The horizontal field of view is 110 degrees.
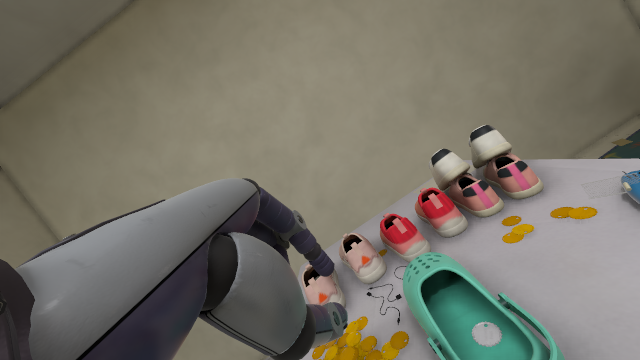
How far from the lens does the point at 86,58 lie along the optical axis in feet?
4.926

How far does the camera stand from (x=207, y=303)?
0.070 m

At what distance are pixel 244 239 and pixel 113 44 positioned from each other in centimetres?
215.5

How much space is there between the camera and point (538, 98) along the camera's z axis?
1.468 meters

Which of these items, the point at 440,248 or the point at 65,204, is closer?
the point at 440,248

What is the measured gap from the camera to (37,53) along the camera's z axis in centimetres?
139.5

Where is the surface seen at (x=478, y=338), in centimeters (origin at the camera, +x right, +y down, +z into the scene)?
(17.5, 17.5, 24.8)

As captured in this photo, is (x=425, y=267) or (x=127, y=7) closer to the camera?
(x=425, y=267)

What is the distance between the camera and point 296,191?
5.082 ft

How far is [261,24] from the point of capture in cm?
146.3

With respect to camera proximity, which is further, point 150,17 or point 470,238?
point 150,17

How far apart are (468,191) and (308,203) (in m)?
1.173

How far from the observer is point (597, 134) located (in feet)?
4.856

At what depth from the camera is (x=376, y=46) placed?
1461 millimetres

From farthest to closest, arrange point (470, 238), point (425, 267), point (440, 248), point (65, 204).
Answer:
point (65, 204) → point (440, 248) → point (470, 238) → point (425, 267)

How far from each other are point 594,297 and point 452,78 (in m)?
1.575

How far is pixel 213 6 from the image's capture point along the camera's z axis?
145.9 cm

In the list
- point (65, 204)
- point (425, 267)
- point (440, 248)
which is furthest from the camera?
point (65, 204)

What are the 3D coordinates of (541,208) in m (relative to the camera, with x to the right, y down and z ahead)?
(0.377, 0.049, 0.382)

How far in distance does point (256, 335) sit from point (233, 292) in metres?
0.022

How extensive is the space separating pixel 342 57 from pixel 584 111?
5.334 feet

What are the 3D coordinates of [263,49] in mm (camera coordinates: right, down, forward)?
(-372, -859, 1475)

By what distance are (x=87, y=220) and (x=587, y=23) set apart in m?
3.596
